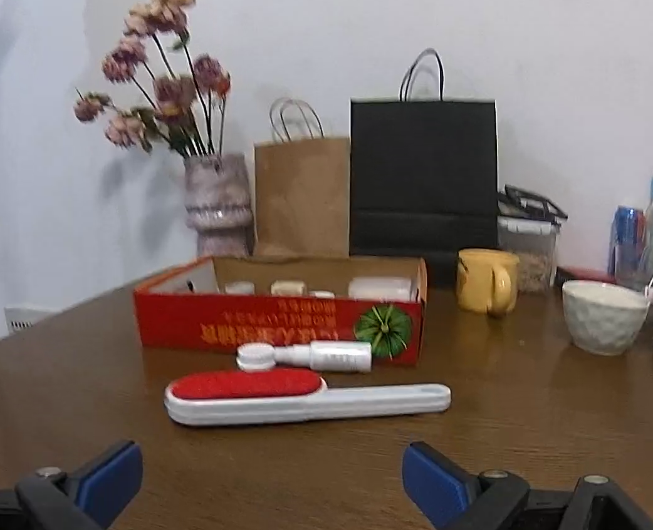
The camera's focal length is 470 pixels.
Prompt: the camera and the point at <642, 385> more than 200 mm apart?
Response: Yes

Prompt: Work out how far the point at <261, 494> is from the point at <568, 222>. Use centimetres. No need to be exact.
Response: 78 cm

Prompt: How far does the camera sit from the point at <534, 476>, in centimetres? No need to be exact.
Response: 28 cm

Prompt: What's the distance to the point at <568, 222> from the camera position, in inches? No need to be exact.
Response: 32 in

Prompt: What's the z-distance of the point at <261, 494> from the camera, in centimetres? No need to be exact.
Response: 27 cm

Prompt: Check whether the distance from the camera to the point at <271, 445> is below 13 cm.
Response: No

